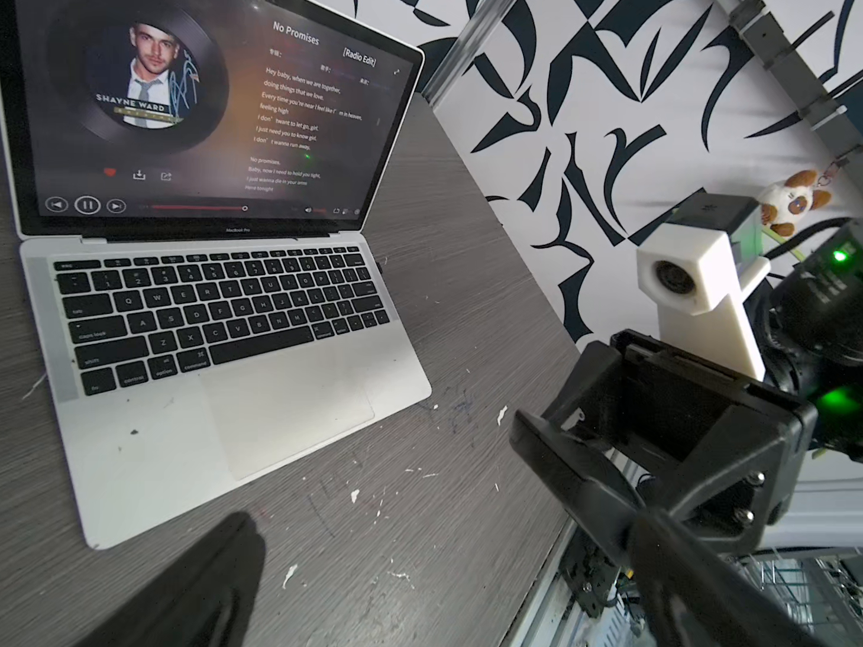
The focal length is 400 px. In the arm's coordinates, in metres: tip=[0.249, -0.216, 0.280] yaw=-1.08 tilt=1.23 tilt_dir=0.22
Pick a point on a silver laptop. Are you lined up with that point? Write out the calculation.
Silver laptop: pixel (201, 106)
Spot straight below the gripper: (200, 606)
Gap right in the image ≈ -0.120 m
Gap up in the image ≈ 0.278 m
Image right, in the arm's axes = (cos(yaw), sin(yaw)) = (cos(-1.08), sin(-1.08)) = (0.471, -0.882)
Image up, in the arm's axes = (-sin(yaw), cos(yaw)) = (0.882, 0.471)
Move = gap right × image right + gap up × image up = -0.120 × (0.471, -0.882) + 0.278 × (0.882, 0.471) = (0.189, 0.237) m
Target = tip + move = (0.249, -0.216) + (0.189, 0.237) = (0.438, 0.021) m
Length of the move = √(0.189² + 0.237²) = 0.303 m
Lined up (within 0.02 m)? 0.303 ≥ 0.02, so no
